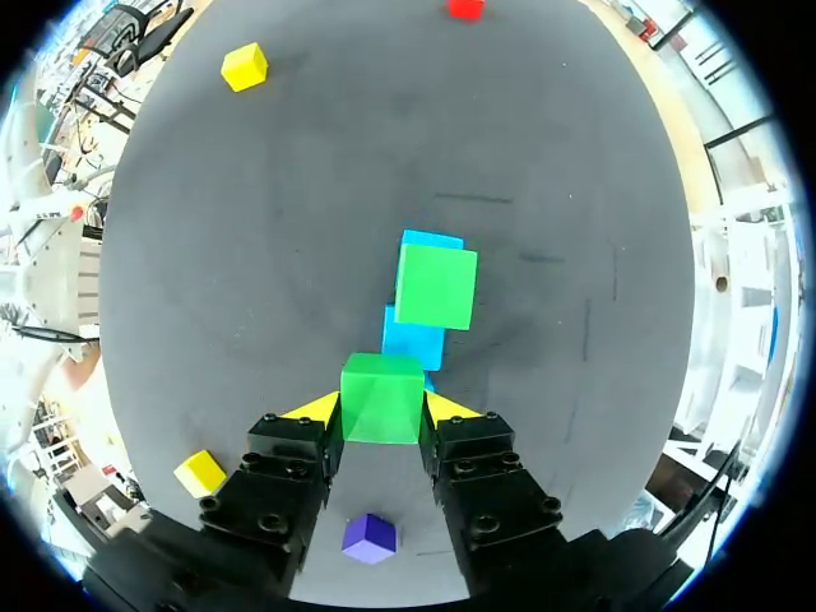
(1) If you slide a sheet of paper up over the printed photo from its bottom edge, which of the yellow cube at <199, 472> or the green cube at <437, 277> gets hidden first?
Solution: the yellow cube
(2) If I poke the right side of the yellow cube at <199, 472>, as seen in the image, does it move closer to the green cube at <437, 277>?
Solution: no
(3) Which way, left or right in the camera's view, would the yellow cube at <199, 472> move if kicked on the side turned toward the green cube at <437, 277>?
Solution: left
